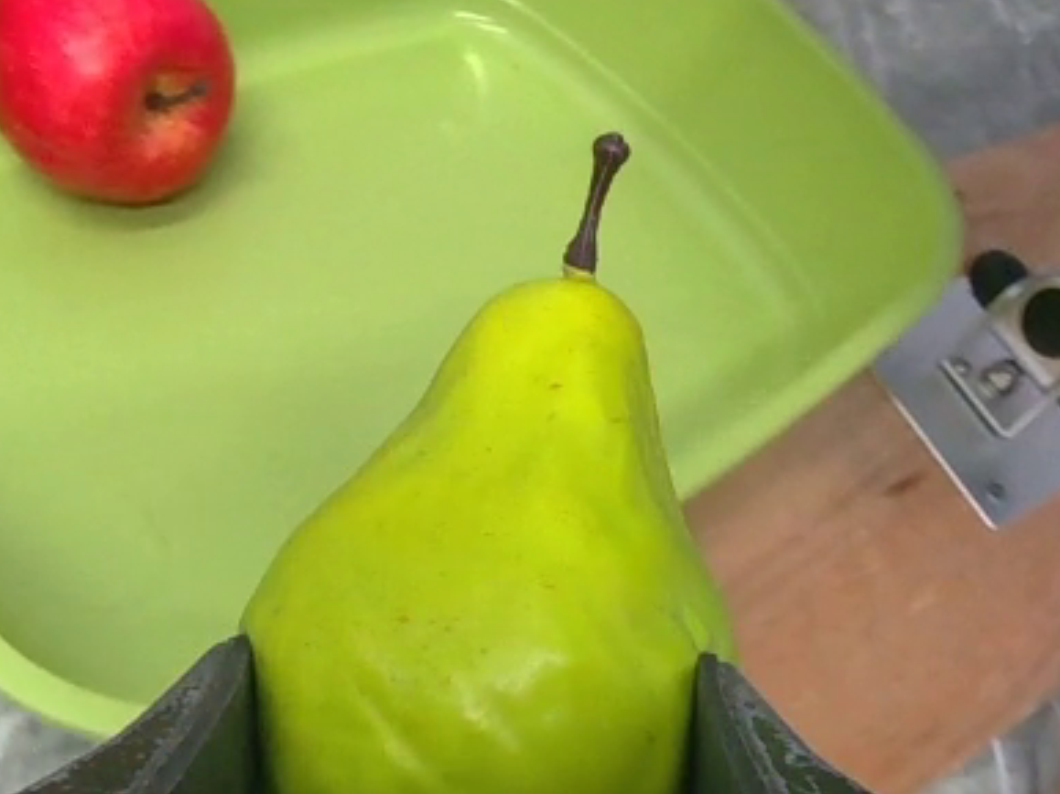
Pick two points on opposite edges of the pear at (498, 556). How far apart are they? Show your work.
Physical span ~ 5.3 cm
Edge pixels: (262, 579), (689, 538)
Span in pixels = sqrt((689 - 262)**2 + (579 - 538)**2) = 429 px
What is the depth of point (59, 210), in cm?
39.9
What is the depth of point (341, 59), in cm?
47.0
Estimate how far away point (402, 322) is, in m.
0.417
